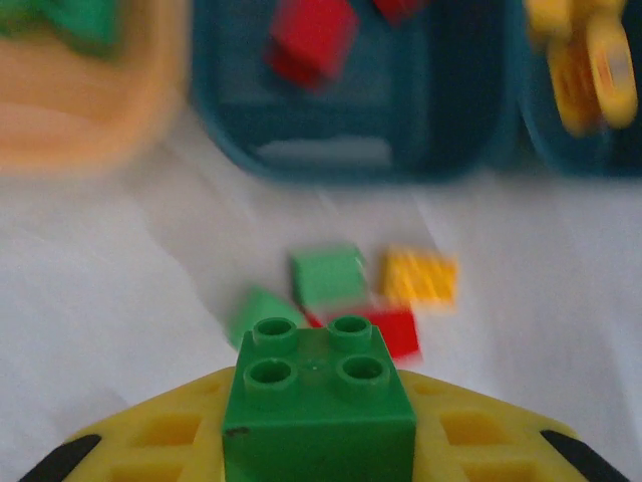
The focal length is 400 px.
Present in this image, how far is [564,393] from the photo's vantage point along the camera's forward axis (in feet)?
1.005

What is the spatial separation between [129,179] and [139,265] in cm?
4.6

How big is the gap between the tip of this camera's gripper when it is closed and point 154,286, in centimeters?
15.0

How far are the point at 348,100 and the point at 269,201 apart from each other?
0.081 metres

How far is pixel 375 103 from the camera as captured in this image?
251mm

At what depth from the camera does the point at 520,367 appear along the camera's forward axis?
292 millimetres

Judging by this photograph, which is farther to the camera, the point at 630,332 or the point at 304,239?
the point at 630,332

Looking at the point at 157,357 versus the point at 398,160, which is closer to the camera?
the point at 157,357

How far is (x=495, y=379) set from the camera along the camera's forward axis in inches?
11.23

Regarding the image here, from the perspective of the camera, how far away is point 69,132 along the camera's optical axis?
0.652ft

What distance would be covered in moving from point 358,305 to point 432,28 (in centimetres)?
18.6

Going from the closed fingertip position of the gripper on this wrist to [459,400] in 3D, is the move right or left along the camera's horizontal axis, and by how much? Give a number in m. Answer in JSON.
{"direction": "right", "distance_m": 0.026}

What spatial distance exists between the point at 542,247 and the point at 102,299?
300mm

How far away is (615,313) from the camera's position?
322 mm

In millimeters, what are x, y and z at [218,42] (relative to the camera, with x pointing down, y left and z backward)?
(-112, 54, -219)

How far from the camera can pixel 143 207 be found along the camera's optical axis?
0.212m

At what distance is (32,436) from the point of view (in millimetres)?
198

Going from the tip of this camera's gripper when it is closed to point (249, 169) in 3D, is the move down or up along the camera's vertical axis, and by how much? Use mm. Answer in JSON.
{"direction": "up", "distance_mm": 68}

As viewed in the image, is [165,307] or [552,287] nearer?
[165,307]

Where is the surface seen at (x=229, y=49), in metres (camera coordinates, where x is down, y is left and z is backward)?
(-0.109, 0.049, -0.222)

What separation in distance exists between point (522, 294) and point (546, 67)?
172 mm

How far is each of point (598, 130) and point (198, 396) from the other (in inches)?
14.12

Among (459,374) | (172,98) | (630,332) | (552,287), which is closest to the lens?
(172,98)

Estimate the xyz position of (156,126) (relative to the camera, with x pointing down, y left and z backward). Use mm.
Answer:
(-63, 86, -213)

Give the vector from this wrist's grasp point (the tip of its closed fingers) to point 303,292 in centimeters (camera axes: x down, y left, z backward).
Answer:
(-0.7, 0.7, -13.0)

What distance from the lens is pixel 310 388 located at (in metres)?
0.065

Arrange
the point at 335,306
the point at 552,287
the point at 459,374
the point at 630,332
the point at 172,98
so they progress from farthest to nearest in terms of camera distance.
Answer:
the point at 630,332 > the point at 552,287 > the point at 459,374 > the point at 335,306 > the point at 172,98
